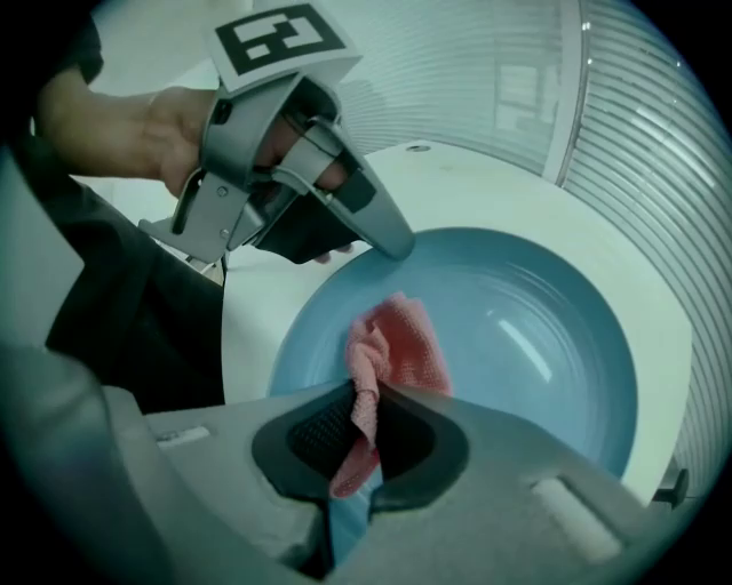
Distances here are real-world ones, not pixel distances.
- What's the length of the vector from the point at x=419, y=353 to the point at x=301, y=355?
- ~8 cm
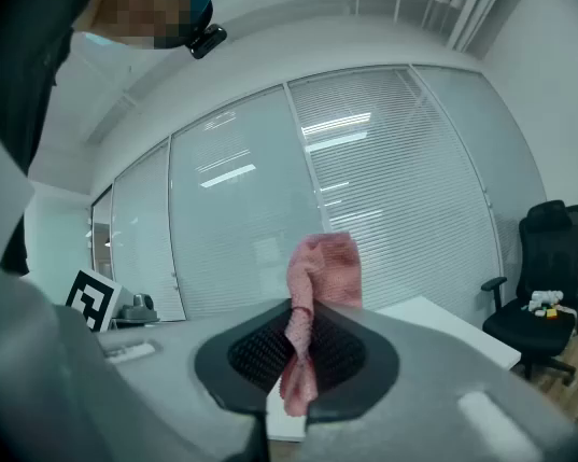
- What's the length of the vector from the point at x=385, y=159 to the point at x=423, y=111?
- ~61 cm
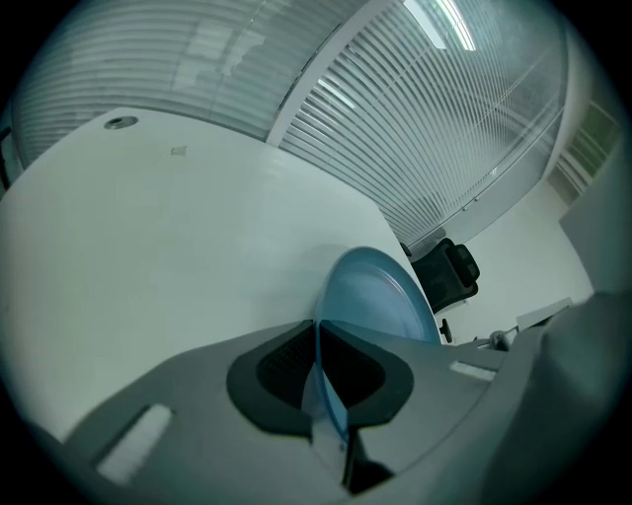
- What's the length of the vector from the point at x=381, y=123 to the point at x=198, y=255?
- ~49 cm
